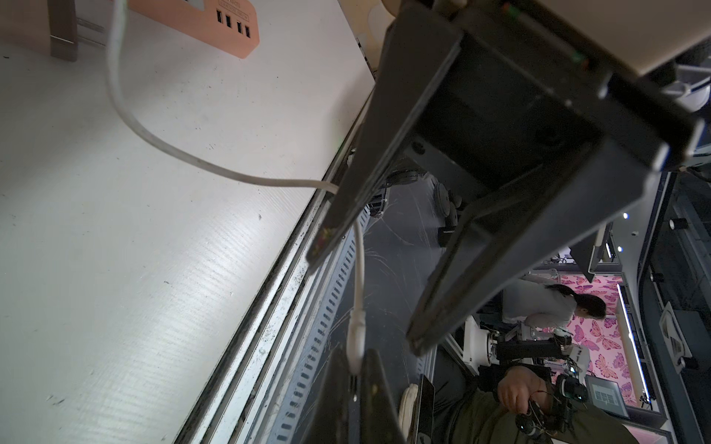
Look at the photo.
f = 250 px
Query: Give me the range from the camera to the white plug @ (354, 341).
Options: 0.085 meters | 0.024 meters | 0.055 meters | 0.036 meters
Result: 0.085 meters
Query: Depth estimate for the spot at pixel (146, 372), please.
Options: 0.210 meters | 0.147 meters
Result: 0.210 meters
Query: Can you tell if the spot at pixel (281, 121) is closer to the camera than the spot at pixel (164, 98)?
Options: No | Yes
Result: No
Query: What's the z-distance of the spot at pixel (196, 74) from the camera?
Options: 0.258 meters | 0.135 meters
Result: 0.258 meters
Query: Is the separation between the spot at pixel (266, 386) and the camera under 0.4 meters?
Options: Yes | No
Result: Yes
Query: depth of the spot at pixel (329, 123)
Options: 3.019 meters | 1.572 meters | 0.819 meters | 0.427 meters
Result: 0.427 meters
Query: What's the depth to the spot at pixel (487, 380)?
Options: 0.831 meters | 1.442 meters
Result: 0.831 meters
